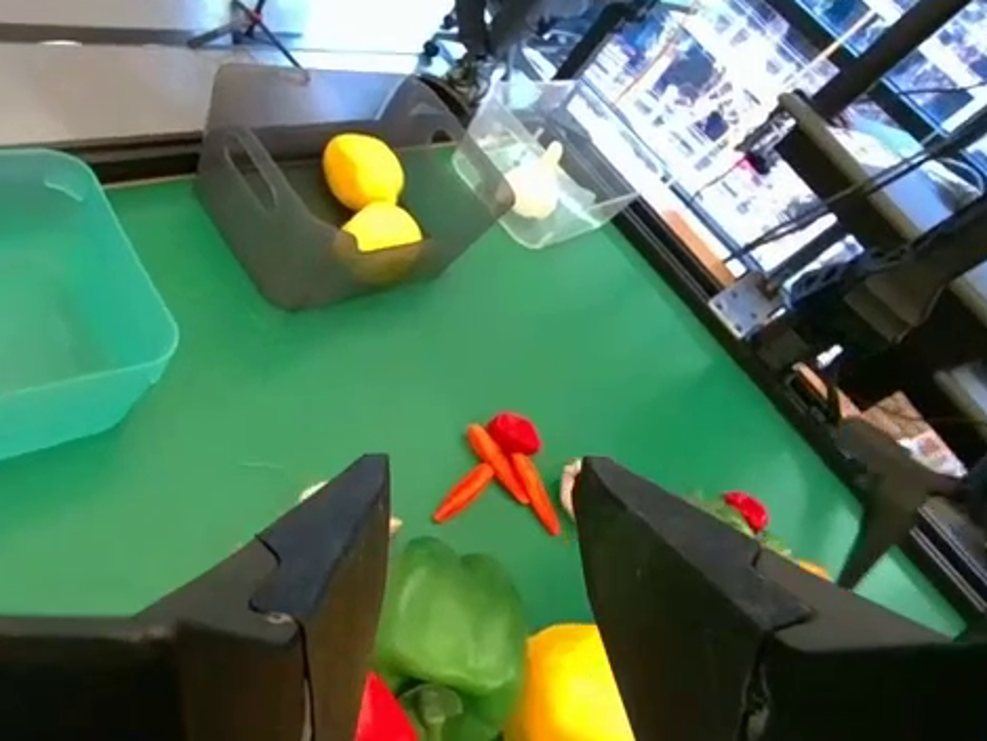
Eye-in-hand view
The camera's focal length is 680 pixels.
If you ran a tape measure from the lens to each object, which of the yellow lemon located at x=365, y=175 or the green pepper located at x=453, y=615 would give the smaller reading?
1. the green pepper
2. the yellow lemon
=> 1
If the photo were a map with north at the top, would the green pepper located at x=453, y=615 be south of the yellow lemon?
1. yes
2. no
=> 1
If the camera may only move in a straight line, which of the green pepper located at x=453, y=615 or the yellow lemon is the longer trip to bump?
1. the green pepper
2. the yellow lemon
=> 2
